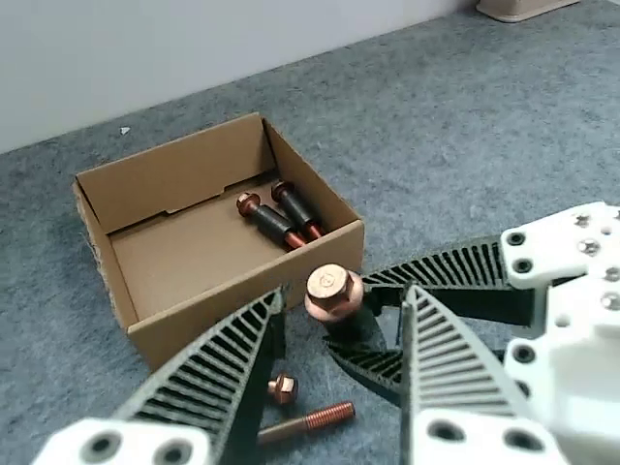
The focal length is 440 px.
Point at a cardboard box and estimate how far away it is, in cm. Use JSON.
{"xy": [181, 261], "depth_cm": 32.6}
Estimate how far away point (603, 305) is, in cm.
10.9
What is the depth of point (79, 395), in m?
0.263
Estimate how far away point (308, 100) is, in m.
0.469
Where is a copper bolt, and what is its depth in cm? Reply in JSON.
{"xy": [281, 387], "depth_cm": 24.3}
